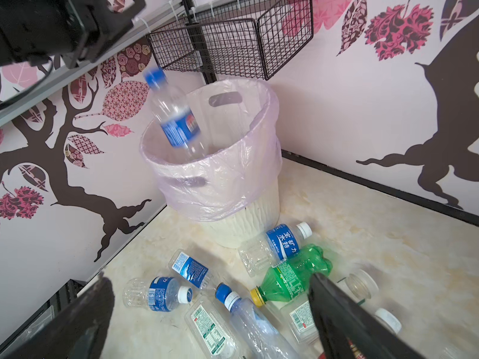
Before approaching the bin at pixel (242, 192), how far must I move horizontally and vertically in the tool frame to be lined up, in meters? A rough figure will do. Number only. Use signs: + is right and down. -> (+0.05, +0.08)
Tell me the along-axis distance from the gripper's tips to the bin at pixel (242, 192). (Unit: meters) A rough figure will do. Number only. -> 0.21
